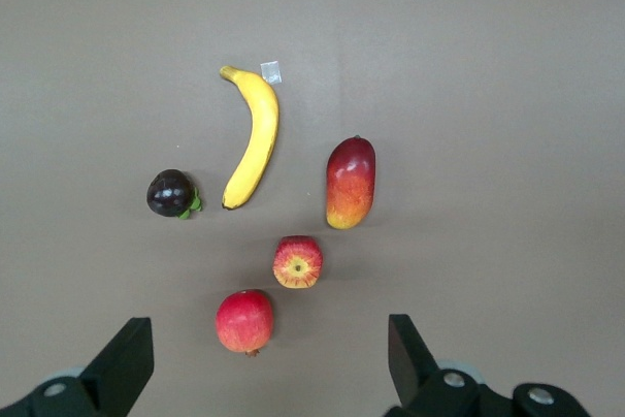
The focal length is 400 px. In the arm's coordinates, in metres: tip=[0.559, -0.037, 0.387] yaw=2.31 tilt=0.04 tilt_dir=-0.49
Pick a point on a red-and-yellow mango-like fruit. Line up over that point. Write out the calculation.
Red-and-yellow mango-like fruit: at (351, 164)
Where the gripper would land: (301, 190)
Offset right in the picture: about 0.063 m
Offset up in the picture: about 0.040 m
Picture right, in the arm's axes = (cos(yaw), sin(yaw)) = (cos(2.31), sin(2.31)) = (-0.674, 0.739)
Picture up, in the arm's axes = (-sin(yaw), cos(yaw)) = (-0.739, -0.674)
Move = offset right * picture right + offset up * picture up = 0.063 * (-0.674, 0.739) + 0.040 * (-0.739, -0.674) = (-0.072, 0.020) m
Target = tip + move = (0.559, -0.037) + (-0.072, 0.020) = (0.487, -0.017) m
Distance to move = sqrt((-0.072)^2 + 0.020^2) = 0.075 m
Lined up before moving (within 0.02 m)? 0.075 >= 0.02, so no
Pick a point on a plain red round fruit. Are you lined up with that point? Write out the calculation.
Plain red round fruit: at (245, 318)
Where the gripper would land: (301, 190)
Offset right in the picture: about -0.072 m
Offset up in the picture: about -0.156 m
Picture right, in the arm's axes = (cos(yaw), sin(yaw)) = (cos(2.31), sin(2.31)) = (-0.674, 0.739)
Picture up, in the arm's axes = (-sin(yaw), cos(yaw)) = (-0.739, -0.674)
Move = offset right * picture right + offset up * picture up = -0.072 * (-0.674, 0.739) + (-0.156) * (-0.739, -0.674) = (0.164, 0.052) m
Target = tip + move = (0.559, -0.037) + (0.164, 0.052) = (0.723, 0.015) m
Distance to move = sqrt(0.164^2 + 0.052^2) = 0.172 m
Lined up (within 0.02 m)? 0.172 >= 0.02, so no
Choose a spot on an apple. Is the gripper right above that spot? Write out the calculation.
Apple: at (298, 256)
Where the gripper would land: (301, 190)
Offset right in the picture: about -0.003 m
Offset up in the picture: about -0.074 m
Picture right, in the arm's axes = (cos(yaw), sin(yaw)) = (cos(2.31), sin(2.31)) = (-0.674, 0.739)
Picture up, in the arm's axes = (-sin(yaw), cos(yaw)) = (-0.739, -0.674)
Move = offset right * picture right + offset up * picture up = -0.003 * (-0.674, 0.739) + (-0.074) * (-0.739, -0.674) = (0.057, 0.048) m
Target = tip + move = (0.559, -0.037) + (0.057, 0.048) = (0.616, 0.011) m
Distance to move = sqrt(0.057^2 + 0.048^2) = 0.075 m
Lined up (within 0.02 m)? 0.075 >= 0.02, so no
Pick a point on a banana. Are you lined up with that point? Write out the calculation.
Banana: at (259, 96)
Where the gripper would land: (301, 190)
Offset right in the picture: about -0.051 m
Offset up in the picture: about 0.126 m
Picture right, in the arm's axes = (cos(yaw), sin(yaw)) = (cos(2.31), sin(2.31)) = (-0.674, 0.739)
Picture up, in the arm's axes = (-sin(yaw), cos(yaw)) = (-0.739, -0.674)
Move = offset right * picture right + offset up * picture up = -0.051 * (-0.674, 0.739) + 0.126 * (-0.739, -0.674) = (-0.059, -0.123) m
Target = tip + move = (0.559, -0.037) + (-0.059, -0.123) = (0.500, -0.160) m
Distance to move = sqrt((-0.059)^2 + (-0.123)^2) = 0.136 m
Lined up (within 0.02 m)? 0.136 >= 0.02, so no
